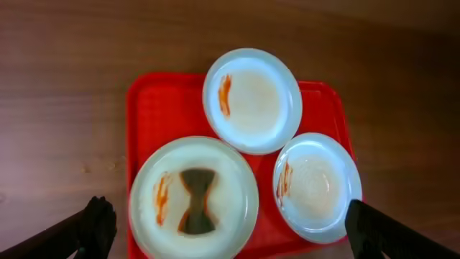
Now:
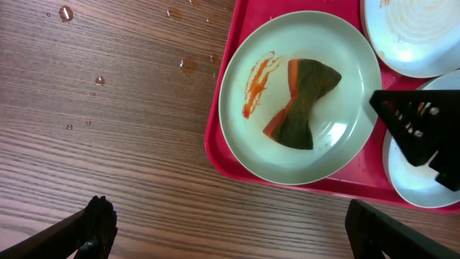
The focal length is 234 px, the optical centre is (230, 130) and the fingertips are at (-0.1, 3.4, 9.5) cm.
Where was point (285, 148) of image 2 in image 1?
[201, 237]
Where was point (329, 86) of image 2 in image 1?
[209, 181]
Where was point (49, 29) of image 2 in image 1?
out of view
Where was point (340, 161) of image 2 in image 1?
[246, 234]
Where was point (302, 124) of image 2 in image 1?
[200, 214]
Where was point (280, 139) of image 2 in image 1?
[189, 231]
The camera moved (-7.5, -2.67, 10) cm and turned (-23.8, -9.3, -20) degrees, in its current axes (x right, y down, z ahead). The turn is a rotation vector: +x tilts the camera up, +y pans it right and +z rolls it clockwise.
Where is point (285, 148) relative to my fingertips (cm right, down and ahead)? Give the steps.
Match in image 1: (201, 237)
Lens distortion: small
Without the rotation = (201, 237) rotated by (23.8, 9.3, 20) degrees = (224, 126)
Parallax in x = 224 - 285 = -61 px
Pixels from centre = 224 - 230 = -6 px
Depth = (focal length * move right - pixels from centre * move ahead) / parallax = (234 * (-7.5) - (-6) * 10) / (-61) = (-1755 - (-60)) / (-61) = -1695 / (-61) = 27.8 cm
Right of the camera = (x - centre x) * depth / focal length = (285 - 230) * 27.8 / 234 = 6.5 cm
Down from the camera = (y - centre y) * depth / focal length = (148 - 130) * 27.8 / 234 = 2.1 cm
Offset = (right, down, depth) - fingertips = (6.5, 2.1, 27.8) - (-0.1, 3.4, 9.5) = (6.6, -1.3, 18.3) cm
Between the fingers? no
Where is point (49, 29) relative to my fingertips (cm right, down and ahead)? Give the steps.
Match in image 1: out of view, so can't triangulate
Depth: about 21.2 cm
Right of the camera: about -16.6 cm
Down from the camera: about -9.3 cm
Offset = (right, down, depth) - fingertips = (-16.6, -9.3, 21.2) - (-0.1, 3.4, 9.5) = (-16.5, -12.7, 11.7) cm
Between the fingers? no
